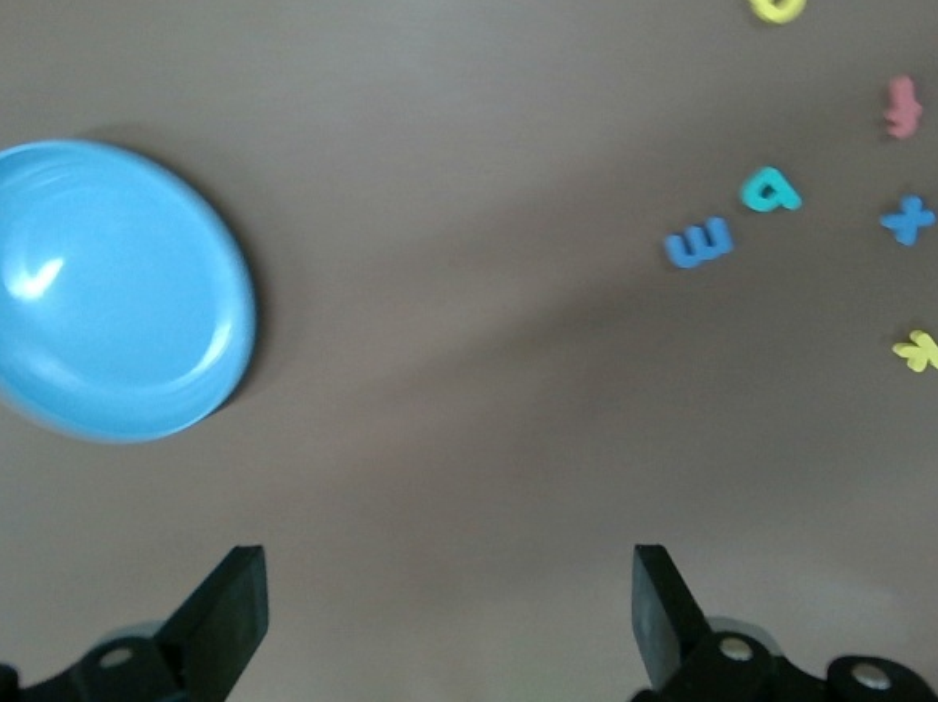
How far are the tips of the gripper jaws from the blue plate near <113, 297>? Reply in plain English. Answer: The separation between the fingertips and the blue plate near <113, 297> measures 35.2 centimeters.
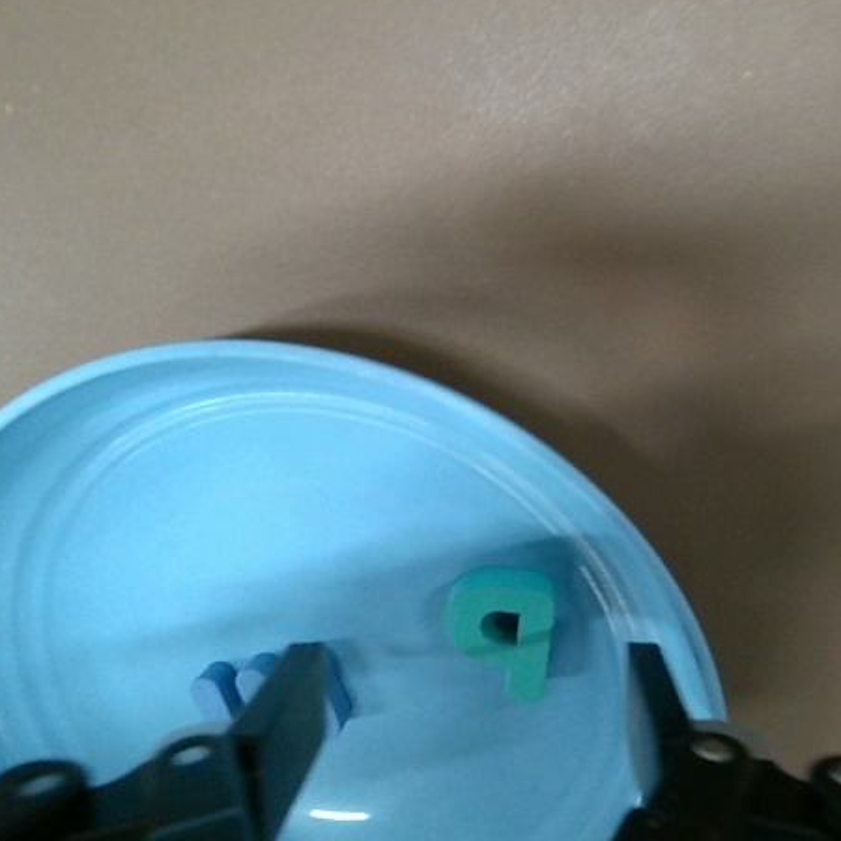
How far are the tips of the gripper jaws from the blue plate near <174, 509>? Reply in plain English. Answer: The separation between the fingertips and the blue plate near <174, 509> measures 8.2 centimeters.
